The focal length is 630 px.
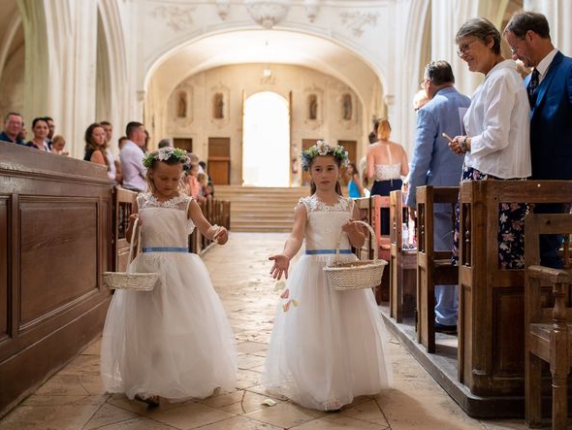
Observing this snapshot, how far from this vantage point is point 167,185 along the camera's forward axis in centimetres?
298

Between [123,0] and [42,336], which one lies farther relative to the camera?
[123,0]

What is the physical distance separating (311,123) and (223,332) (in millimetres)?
21057

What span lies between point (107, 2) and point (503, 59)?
12.0m

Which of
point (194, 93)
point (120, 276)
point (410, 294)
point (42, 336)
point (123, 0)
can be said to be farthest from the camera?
point (194, 93)

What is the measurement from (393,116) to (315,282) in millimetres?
13101

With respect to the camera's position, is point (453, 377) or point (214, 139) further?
point (214, 139)

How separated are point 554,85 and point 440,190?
89 cm

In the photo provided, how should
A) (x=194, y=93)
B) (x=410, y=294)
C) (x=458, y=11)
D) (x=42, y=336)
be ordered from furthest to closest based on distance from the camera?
(x=194, y=93)
(x=458, y=11)
(x=410, y=294)
(x=42, y=336)

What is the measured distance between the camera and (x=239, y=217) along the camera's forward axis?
59.0 ft

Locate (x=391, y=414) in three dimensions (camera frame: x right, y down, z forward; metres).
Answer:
(0.44, 0.84, 2.64)

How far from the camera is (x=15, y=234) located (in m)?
2.83

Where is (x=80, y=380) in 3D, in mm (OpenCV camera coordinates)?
(-1038, 834, 3202)

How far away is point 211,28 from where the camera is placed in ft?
52.5

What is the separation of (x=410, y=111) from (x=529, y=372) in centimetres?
1253

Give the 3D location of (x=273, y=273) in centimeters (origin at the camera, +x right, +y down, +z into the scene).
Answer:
(-5, 25, 276)

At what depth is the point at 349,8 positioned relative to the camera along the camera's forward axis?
1591cm

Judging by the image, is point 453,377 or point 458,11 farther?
point 458,11

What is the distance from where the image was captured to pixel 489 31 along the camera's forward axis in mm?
2927

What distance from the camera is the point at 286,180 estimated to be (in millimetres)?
25679

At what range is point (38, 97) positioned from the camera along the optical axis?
9791mm

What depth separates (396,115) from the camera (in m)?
15.3

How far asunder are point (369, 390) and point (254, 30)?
602 inches
